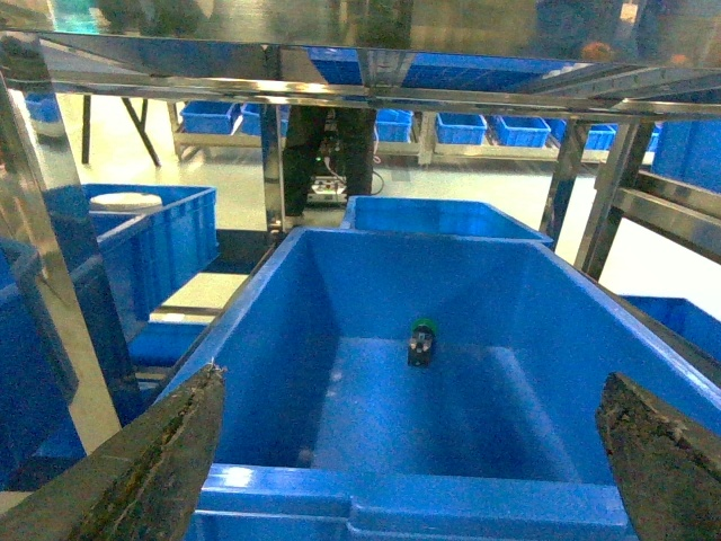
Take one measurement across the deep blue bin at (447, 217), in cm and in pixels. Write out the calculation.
Physical size ~ 34.2 cm
Edges: (346, 209), (523, 224)
Size in pixels = sqrt((523 - 346)**2 + (224 - 209)**2) = 178 px
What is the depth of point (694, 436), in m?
0.075
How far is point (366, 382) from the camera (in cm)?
59.3
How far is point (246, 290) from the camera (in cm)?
41.3
